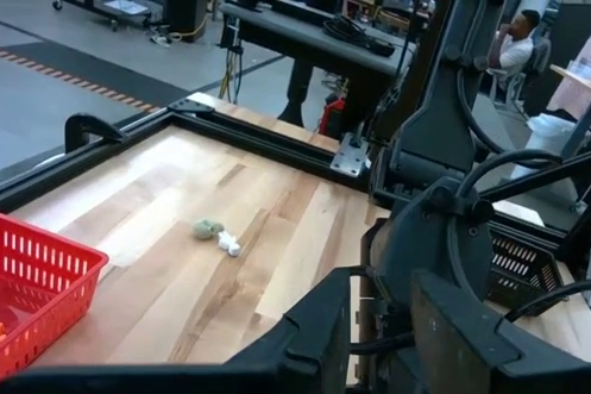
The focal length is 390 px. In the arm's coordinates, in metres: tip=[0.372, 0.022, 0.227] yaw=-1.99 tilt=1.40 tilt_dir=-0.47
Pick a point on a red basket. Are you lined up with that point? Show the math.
Red basket: at (30, 271)
Spot straight below the gripper: below the picture
Error right in the picture ≈ -0.228 m
Error up in the picture ≈ 0.170 m
Picture right, in the arm's axes = (cos(yaw), sin(yaw)) = (cos(-1.99), sin(-1.99)) = (-0.407, -0.913)
Picture up, in the arm's axes = (-sin(yaw), cos(yaw)) = (0.913, -0.407)
Move = error right × picture right + error up × picture up = -0.228 × (-0.407, -0.913) + 0.170 × (0.913, -0.407) = (0.248, 0.139) m
Goal = tip + move = (0.372, 0.022) + (0.248, 0.139) = (0.620, 0.161) m
Distance to move = √(0.248² + 0.139²) = 0.284 m
Lined up (within 0.02 m)? 0.284 ≥ 0.02, so no
